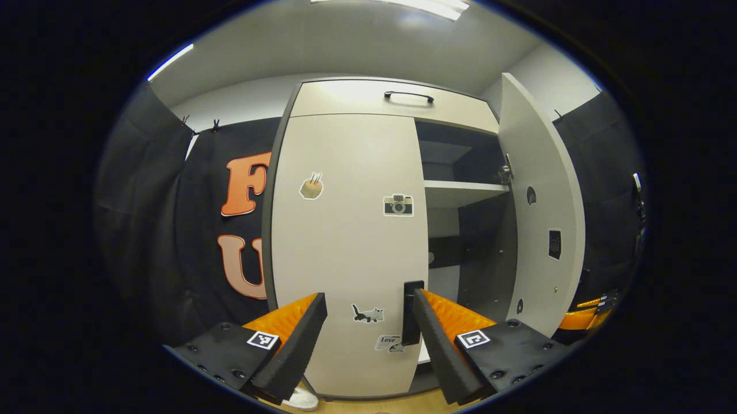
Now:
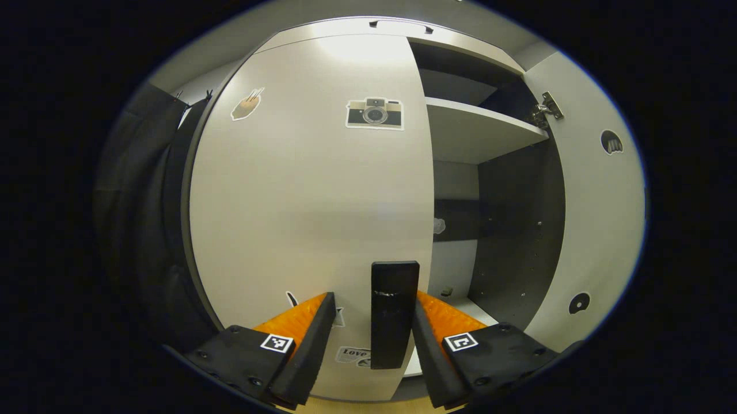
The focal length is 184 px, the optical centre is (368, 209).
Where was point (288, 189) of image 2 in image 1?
[354, 249]
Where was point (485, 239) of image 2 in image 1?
[464, 264]
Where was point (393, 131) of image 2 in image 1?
[408, 217]
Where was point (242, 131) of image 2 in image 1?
[313, 209]
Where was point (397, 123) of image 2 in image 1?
[410, 212]
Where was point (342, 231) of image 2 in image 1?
[385, 269]
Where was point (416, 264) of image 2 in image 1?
[422, 282]
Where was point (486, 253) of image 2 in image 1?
[466, 274]
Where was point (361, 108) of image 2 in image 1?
[391, 203]
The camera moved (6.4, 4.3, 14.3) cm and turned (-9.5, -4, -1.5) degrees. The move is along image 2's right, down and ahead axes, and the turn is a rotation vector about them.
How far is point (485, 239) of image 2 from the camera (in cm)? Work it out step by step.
In image 1: (464, 264)
Lens distortion: too large to triangulate
Estimated depth ≈ 37.4 cm
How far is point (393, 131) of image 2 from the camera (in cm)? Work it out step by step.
In image 1: (408, 217)
Lens distortion: too large to triangulate
Estimated depth ≈ 14.2 cm
